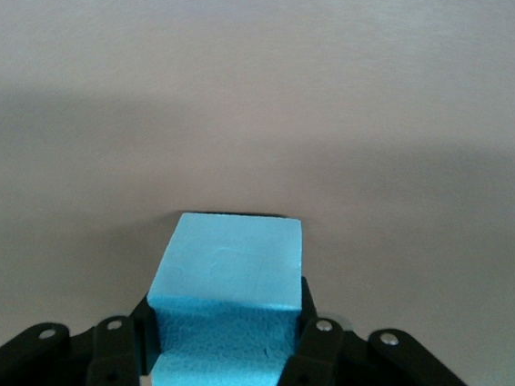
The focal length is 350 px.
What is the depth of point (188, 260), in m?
0.143
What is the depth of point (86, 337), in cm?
11.5
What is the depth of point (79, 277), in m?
0.190
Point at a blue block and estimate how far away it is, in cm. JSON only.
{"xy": [226, 292], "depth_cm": 12.9}
